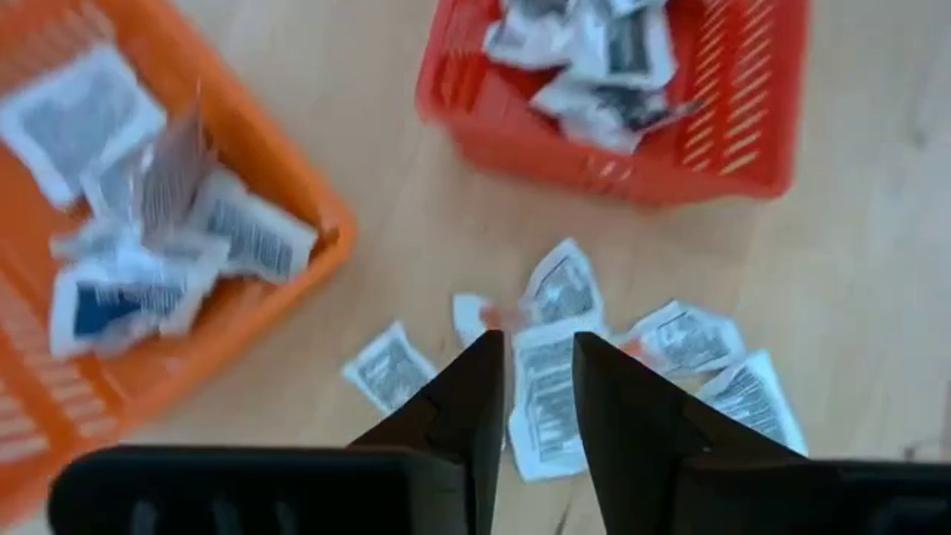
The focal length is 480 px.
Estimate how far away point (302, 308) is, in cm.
17.9
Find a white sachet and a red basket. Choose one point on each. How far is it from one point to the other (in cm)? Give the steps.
White sachet: pixel (80, 116), depth ~ 18.1 cm
Red basket: pixel (721, 155), depth ~ 17.3 cm
Difference across the image ~ 24.0 cm
Depth difference = 18.1 - 17.3 = 0.8 cm
Total distance = sqrt(difference across the image**2 + depth difference**2) = sqrt(24.0**2 + 0.8**2) = 24.0 cm
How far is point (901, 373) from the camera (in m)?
0.195
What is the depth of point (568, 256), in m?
0.191
